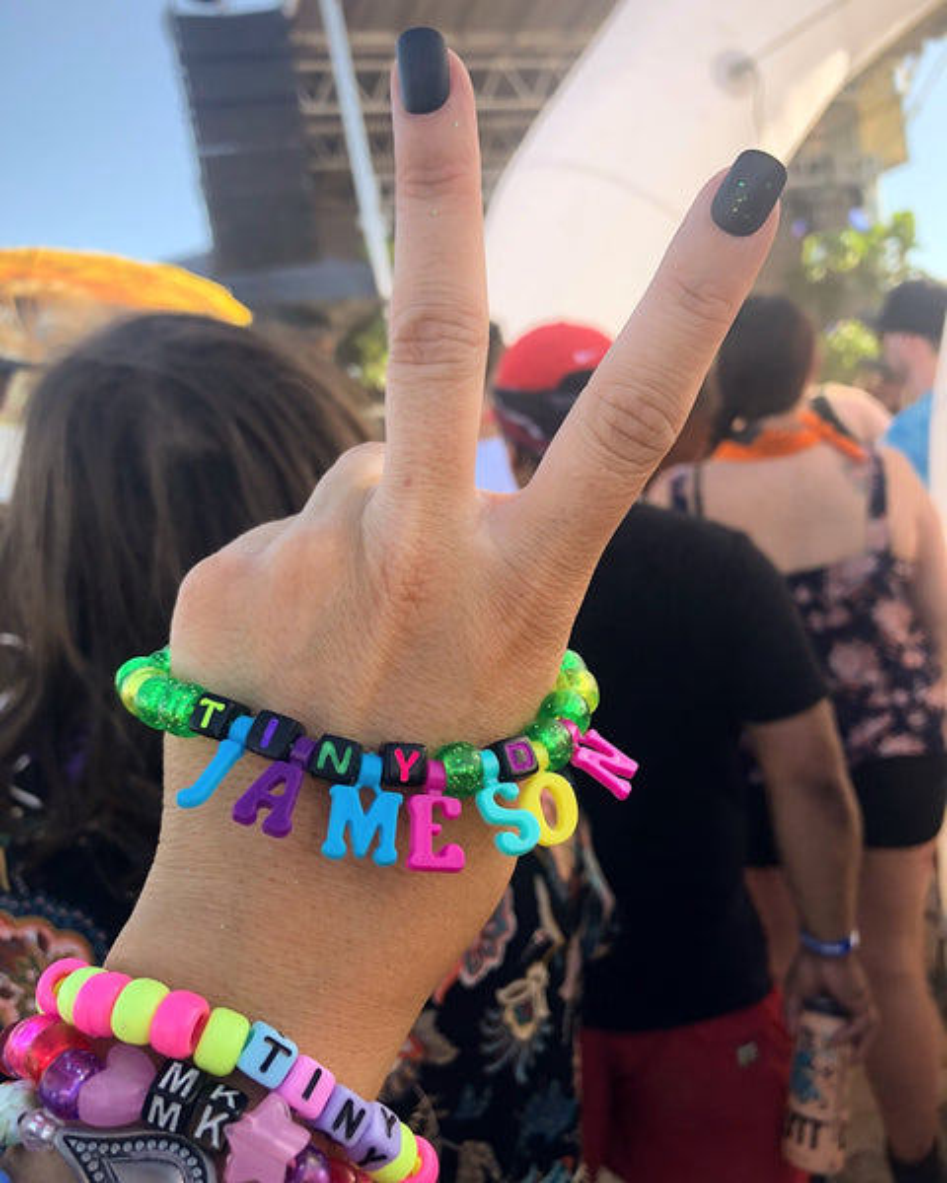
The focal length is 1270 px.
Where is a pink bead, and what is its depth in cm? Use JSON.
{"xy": [117, 1089], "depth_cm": 18.8}
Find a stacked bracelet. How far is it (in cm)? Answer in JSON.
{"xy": [389, 767], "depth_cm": 19.2}
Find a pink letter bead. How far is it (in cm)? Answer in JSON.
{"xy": [431, 833], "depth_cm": 19.5}
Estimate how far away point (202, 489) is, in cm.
27.9
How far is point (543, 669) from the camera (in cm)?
20.4
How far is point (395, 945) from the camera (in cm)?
20.1
